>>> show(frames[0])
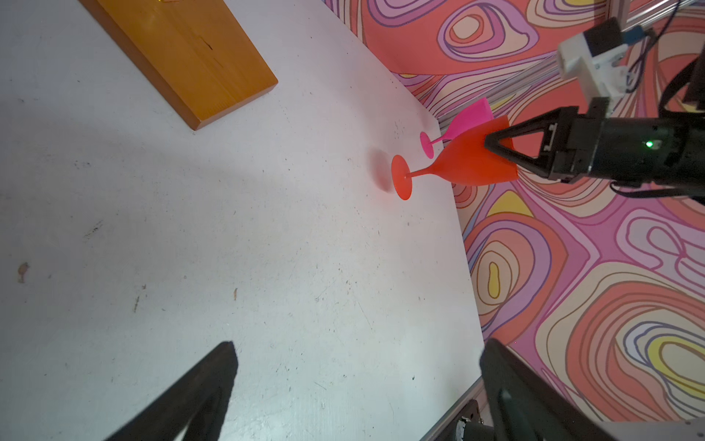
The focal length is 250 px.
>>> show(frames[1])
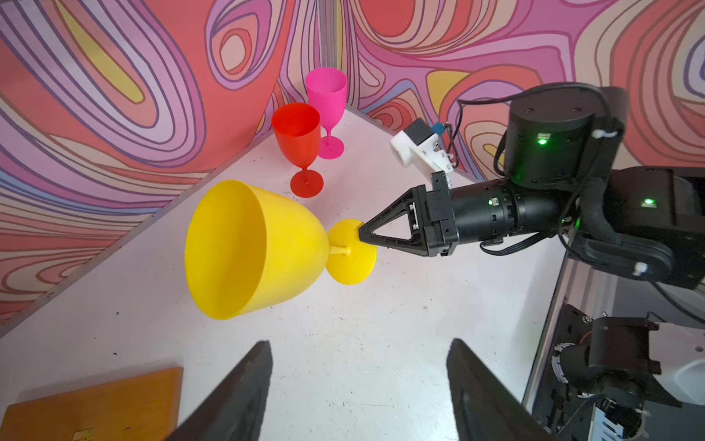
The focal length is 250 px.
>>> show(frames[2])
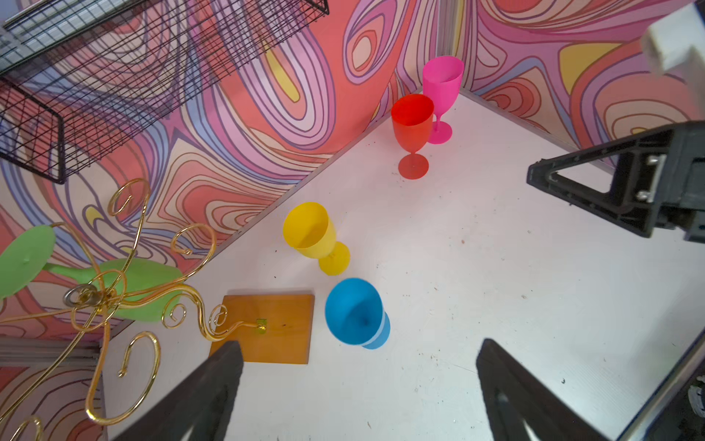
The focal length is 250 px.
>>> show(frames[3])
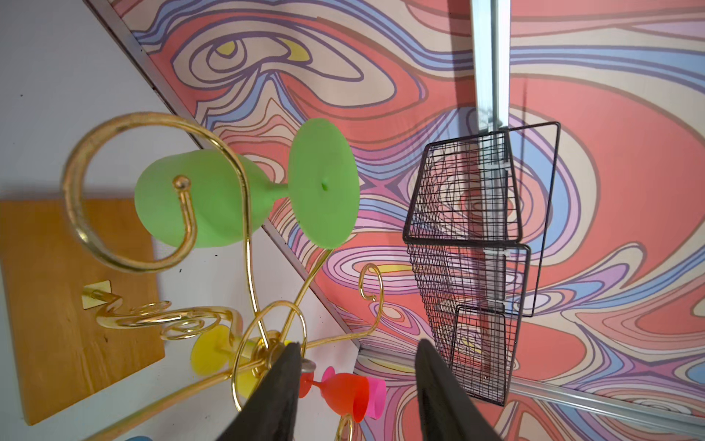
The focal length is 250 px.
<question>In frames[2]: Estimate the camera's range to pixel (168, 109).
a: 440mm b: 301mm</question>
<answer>a</answer>
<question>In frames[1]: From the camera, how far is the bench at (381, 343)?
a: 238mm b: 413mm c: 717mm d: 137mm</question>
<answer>b</answer>
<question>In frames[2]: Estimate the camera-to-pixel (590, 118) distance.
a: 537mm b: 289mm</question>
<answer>a</answer>
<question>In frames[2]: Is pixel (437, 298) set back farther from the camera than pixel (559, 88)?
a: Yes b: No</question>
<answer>b</answer>
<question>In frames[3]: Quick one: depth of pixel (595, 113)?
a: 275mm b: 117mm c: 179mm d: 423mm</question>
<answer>a</answer>
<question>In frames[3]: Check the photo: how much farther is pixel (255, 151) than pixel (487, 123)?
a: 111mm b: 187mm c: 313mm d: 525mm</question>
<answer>b</answer>
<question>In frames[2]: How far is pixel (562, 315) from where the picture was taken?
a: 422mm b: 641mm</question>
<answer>a</answer>
